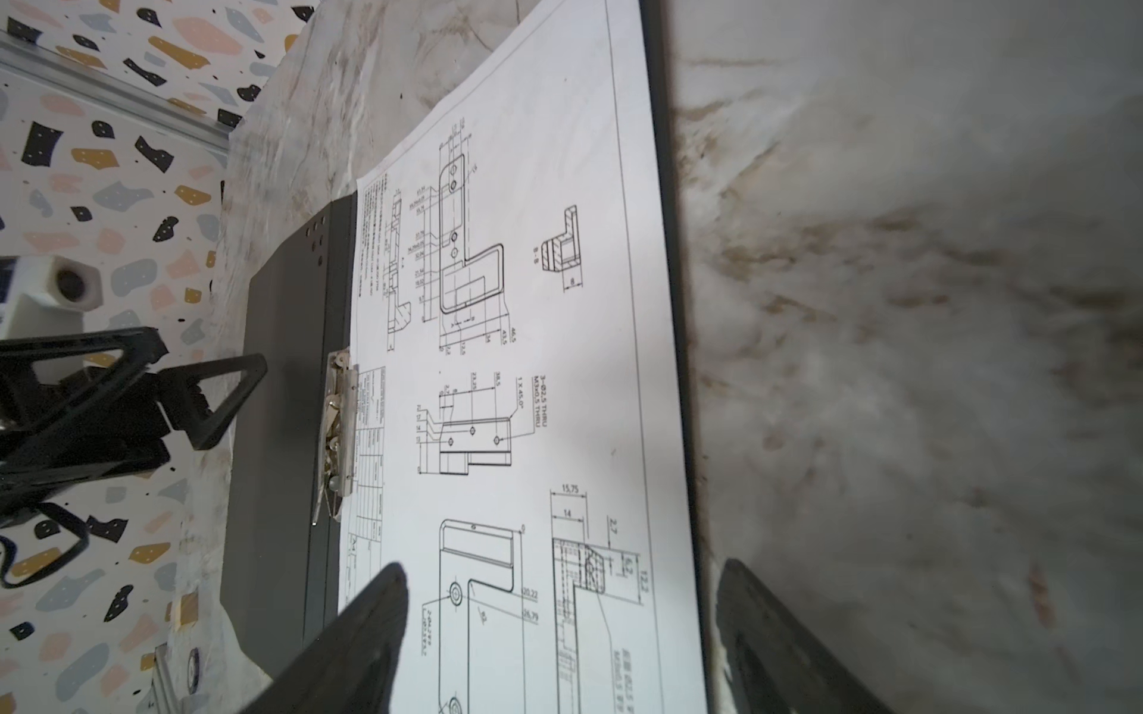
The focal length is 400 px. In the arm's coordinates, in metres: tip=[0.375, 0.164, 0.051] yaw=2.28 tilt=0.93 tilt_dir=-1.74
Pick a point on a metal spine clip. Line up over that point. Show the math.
Metal spine clip: at (339, 426)
Spot straight below the gripper: (630, 551)
Error right in the image ≈ -0.203 m
Error up in the image ≈ 0.037 m
Image right, in the arm's axes = (cos(yaw), sin(yaw)) = (cos(2.28), sin(2.28)) = (-0.651, 0.759)
Image up, in the arm's axes = (-sin(yaw), cos(yaw)) = (-0.759, -0.651)
Move = error right · image right + error up · image up = -0.203 · (-0.651, 0.759) + 0.037 · (-0.759, -0.651) = (0.104, -0.178) m
New position = tip + move = (0.375, 0.164) + (0.104, -0.178) = (0.479, -0.014) m
Distance to move = √(0.104² + (-0.178)²) = 0.206 m
Already lined up (within 0.02 m)? 0.206 ≥ 0.02, so no
